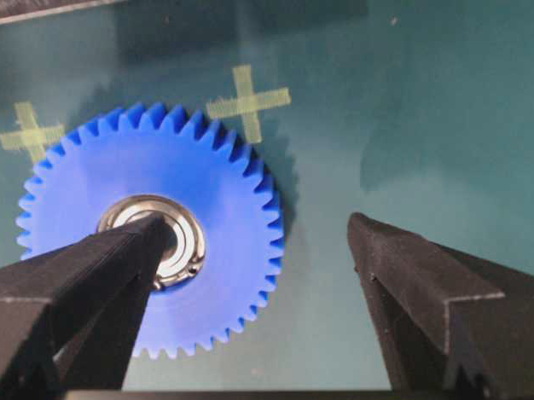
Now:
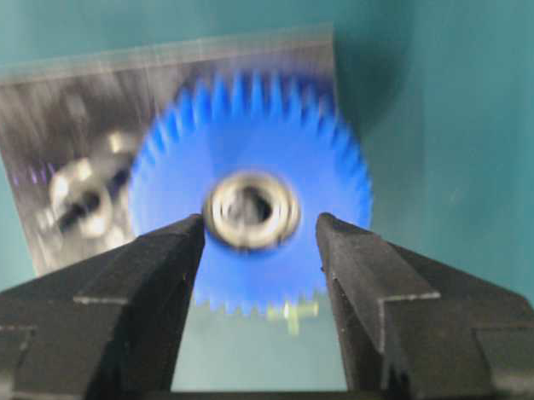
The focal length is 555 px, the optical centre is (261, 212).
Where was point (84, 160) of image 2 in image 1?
out of view
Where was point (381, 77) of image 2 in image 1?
out of view
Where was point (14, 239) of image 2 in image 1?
out of view
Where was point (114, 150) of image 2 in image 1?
out of view
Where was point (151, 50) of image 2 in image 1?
out of view
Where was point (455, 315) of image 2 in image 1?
on the gripper
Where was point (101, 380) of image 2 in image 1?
on the gripper
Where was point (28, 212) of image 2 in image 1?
out of view
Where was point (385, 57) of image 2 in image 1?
out of view
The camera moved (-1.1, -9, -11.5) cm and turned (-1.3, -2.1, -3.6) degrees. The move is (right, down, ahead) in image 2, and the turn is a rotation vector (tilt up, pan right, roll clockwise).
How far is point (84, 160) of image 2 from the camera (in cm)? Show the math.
Same point in image 1: out of view, so can't triangulate
Estimated depth ≈ 24.5 cm
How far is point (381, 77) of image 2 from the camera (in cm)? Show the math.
Same point in image 1: out of view, so can't triangulate
Estimated depth ≈ 24.2 cm
